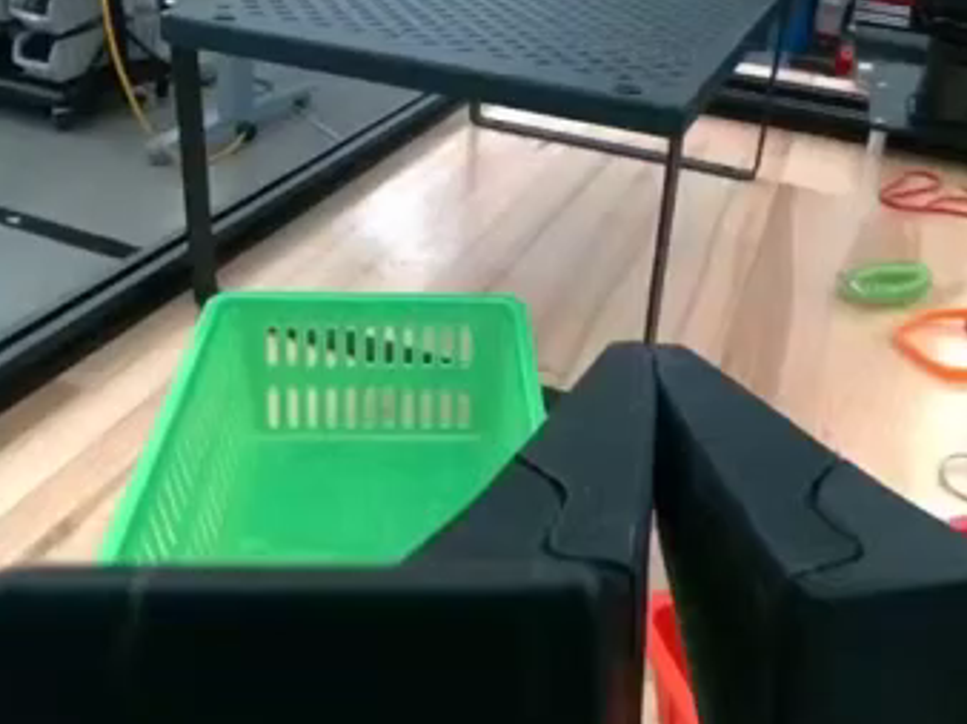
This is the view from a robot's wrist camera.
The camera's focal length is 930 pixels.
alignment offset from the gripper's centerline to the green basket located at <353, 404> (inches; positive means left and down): (+3.6, +4.9)
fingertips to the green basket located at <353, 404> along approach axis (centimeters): 20.6
